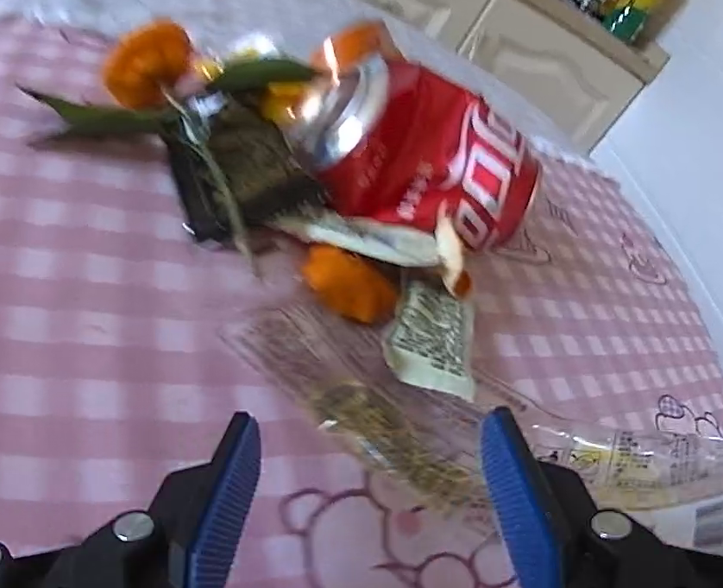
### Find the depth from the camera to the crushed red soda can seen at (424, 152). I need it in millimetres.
244

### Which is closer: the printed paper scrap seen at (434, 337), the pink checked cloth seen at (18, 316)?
pink checked cloth

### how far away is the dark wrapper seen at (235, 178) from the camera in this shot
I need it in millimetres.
200

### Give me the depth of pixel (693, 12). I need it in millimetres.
830

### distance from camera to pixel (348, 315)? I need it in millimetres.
202

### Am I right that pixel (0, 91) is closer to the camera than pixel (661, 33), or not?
yes

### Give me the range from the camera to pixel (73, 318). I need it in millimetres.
148

